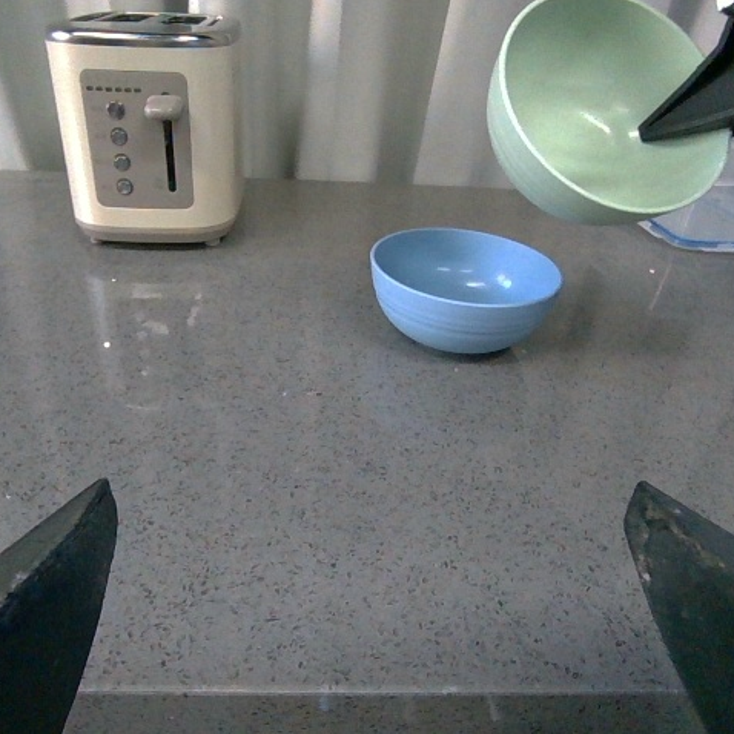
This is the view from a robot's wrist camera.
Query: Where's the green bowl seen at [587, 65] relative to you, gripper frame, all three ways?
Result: 16.9 centimeters to the right; 4.7 centimeters up; 35.5 centimeters forward
